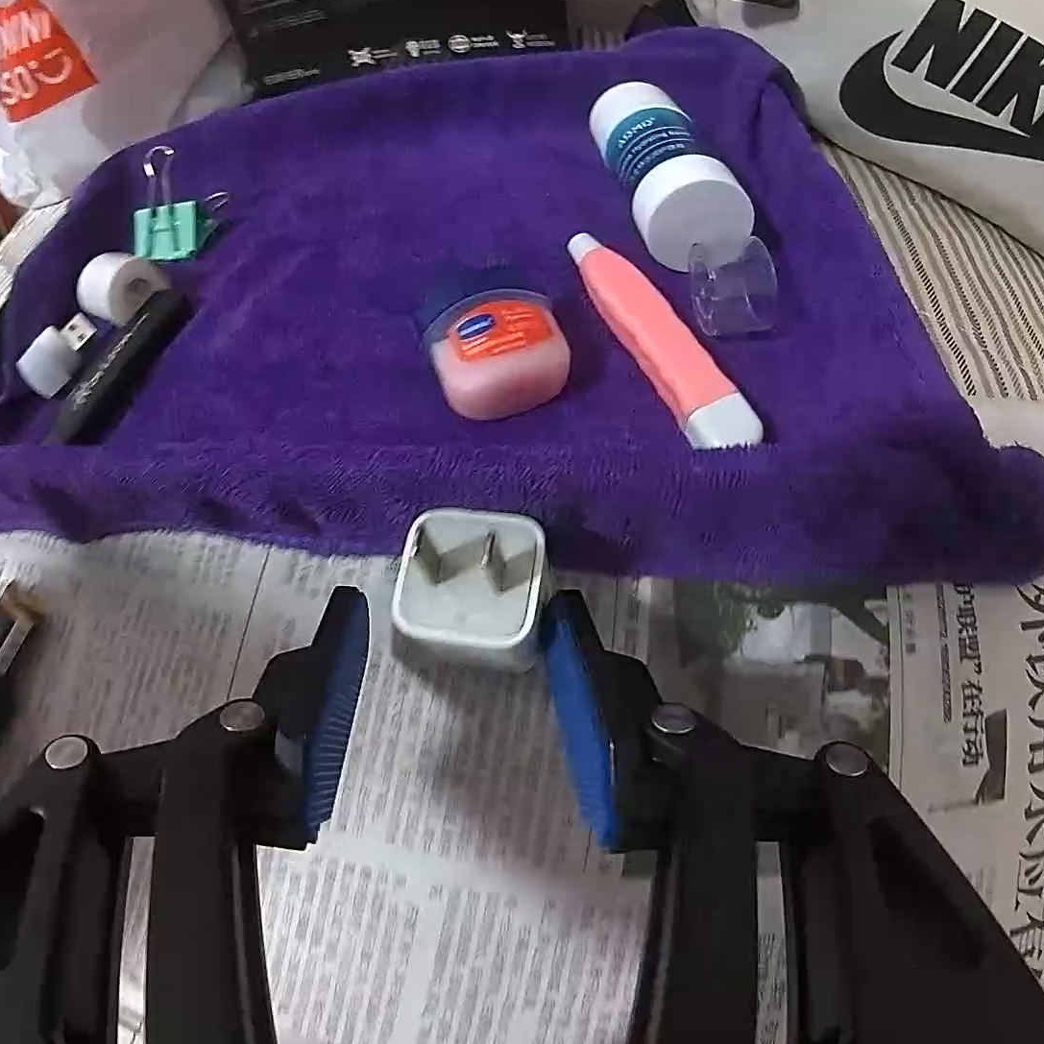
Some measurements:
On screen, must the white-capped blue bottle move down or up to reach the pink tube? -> down
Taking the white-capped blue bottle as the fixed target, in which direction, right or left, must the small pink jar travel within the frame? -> right
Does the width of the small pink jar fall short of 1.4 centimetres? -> nope
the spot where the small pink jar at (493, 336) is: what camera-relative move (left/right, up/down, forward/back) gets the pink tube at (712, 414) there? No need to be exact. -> left 5 centimetres, up 2 centimetres, forward 1 centimetre
